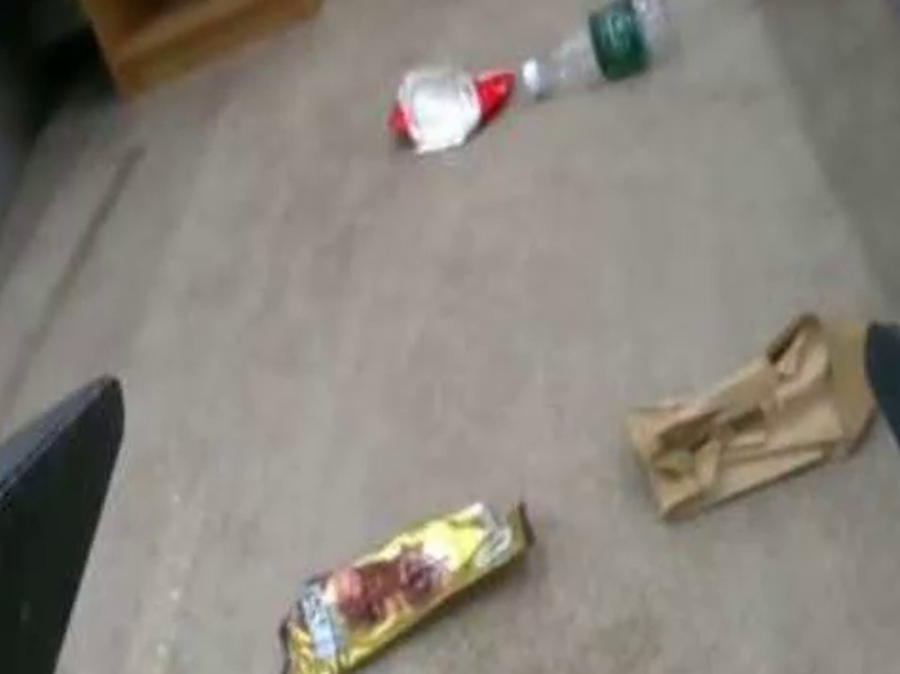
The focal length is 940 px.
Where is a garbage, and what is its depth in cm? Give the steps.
Location: (401, 597)
Endpoints: (281, 650), (527, 522)
Apparent size = √((527 − 281)² + (650 − 522)²) = 277 px
Actual size ≈ 20.2 cm
Distance = focal length × actual size ÷ apparent size = 940 × 20.2 ÷ 277 = 68.5 cm
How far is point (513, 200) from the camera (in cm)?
103.1
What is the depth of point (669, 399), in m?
0.75
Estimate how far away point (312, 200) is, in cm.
121.4
